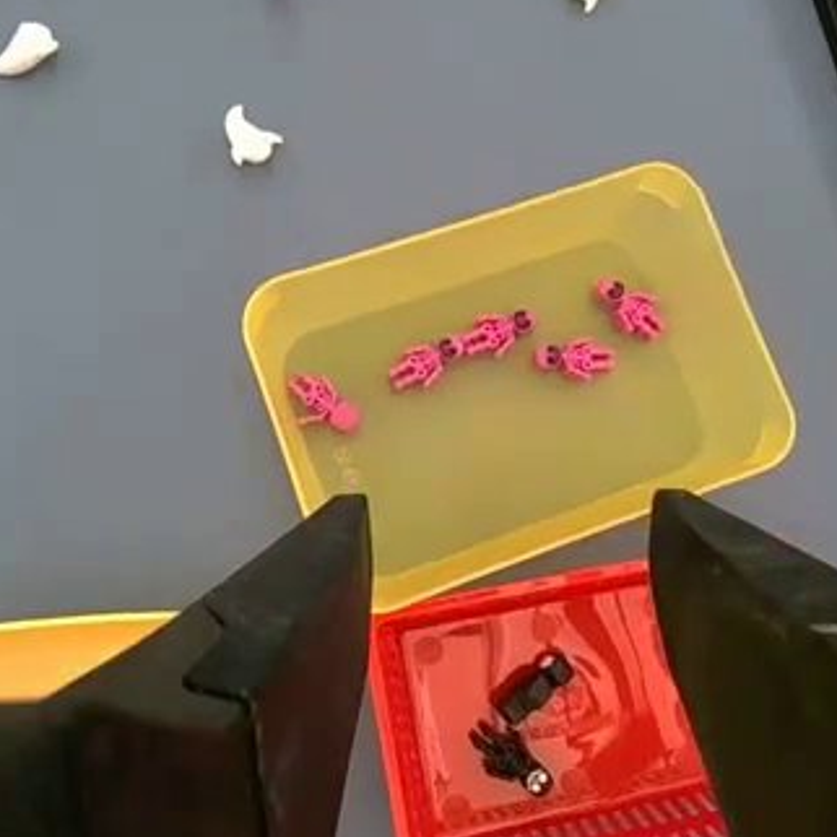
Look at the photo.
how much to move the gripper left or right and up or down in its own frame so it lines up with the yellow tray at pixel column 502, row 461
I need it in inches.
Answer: Right 0.9 in, down 3.8 in.
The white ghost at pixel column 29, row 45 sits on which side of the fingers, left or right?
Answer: Left.
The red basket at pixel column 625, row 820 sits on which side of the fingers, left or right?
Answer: Right.
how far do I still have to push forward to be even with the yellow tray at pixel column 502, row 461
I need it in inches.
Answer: About 9.5 in.
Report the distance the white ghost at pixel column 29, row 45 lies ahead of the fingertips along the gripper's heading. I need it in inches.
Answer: About 12.3 in.
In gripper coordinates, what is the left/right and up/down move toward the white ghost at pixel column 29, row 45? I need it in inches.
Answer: Left 7.4 in, up 2.9 in.
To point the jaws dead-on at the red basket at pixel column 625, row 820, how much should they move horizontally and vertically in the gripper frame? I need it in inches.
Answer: Right 2.7 in, down 8.6 in.
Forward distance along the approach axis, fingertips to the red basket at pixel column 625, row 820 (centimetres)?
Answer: About 16.2 cm.
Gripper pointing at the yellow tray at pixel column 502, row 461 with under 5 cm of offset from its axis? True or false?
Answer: False.
